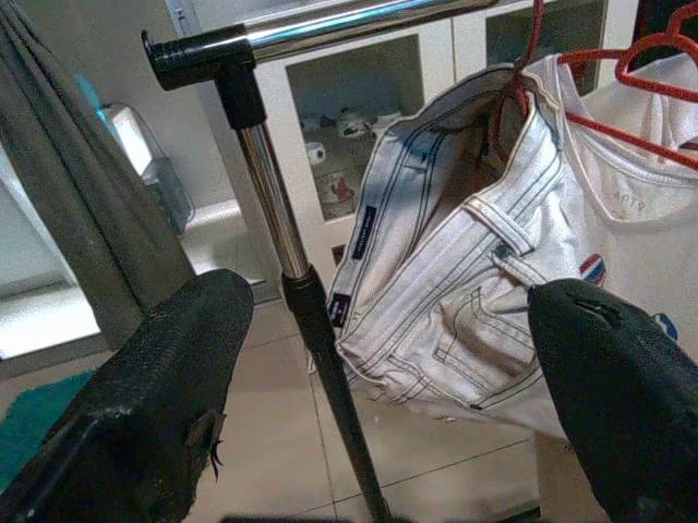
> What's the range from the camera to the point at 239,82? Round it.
From the viewpoint of this photo, the point at 239,82 is 24 cm away.
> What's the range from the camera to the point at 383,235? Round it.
From the viewpoint of this photo, the point at 383,235 is 46 cm away.
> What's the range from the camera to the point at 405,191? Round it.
From the viewpoint of this photo, the point at 405,191 is 45 cm away.
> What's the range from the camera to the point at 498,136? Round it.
From the viewpoint of this photo, the point at 498,136 is 41 cm away.
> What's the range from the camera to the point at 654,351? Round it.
From the viewpoint of this photo, the point at 654,351 is 7 cm away.
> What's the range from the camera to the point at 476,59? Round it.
From the viewpoint of this photo, the point at 476,59 is 79 cm away.
